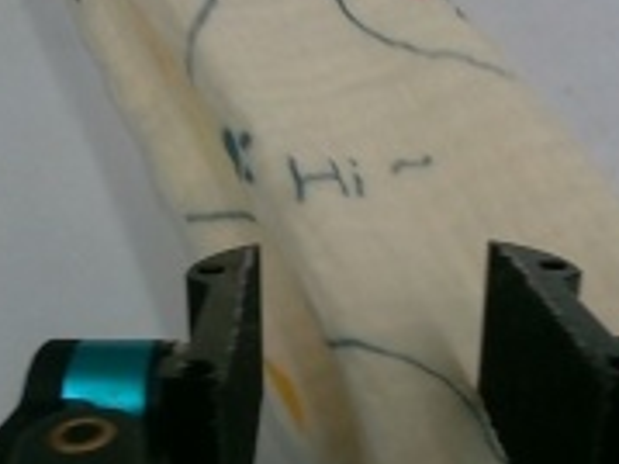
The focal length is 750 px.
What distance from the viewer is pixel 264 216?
0.478 feet

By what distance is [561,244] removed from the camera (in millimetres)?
137

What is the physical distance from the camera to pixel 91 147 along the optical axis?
178mm

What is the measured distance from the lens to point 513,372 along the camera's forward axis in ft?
0.301

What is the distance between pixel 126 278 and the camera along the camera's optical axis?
157mm

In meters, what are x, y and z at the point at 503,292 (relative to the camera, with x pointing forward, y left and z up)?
(0.097, -0.025, -0.008)

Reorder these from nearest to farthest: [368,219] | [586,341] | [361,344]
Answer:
[586,341] → [361,344] → [368,219]

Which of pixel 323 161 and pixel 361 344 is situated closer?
pixel 361 344

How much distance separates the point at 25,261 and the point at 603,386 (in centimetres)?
12.9

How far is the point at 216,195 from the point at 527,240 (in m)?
0.065

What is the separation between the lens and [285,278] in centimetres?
13.7

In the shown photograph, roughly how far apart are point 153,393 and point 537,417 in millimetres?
43

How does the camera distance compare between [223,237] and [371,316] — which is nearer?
[371,316]

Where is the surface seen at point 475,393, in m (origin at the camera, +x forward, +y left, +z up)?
(0.112, -0.025, -0.024)

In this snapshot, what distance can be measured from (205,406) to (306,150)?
0.090 metres

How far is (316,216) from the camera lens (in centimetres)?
13.7

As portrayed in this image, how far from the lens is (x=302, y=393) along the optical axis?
0.122 meters

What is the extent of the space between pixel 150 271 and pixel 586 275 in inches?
3.37

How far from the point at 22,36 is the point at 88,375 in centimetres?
15.3

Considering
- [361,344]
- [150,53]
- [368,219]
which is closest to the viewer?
[361,344]

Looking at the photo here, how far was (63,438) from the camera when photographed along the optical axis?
2.59 inches

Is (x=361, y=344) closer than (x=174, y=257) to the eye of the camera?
Yes

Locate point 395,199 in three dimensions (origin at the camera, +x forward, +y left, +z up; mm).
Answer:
(145, -16, 6)
